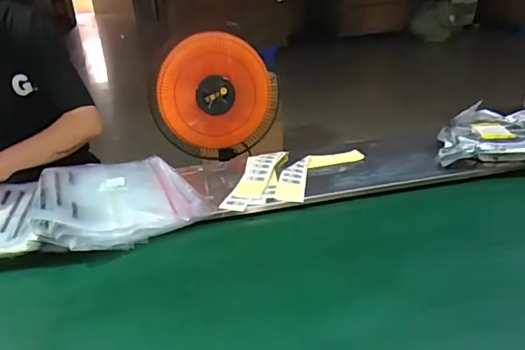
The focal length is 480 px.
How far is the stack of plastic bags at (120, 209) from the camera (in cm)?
96.5
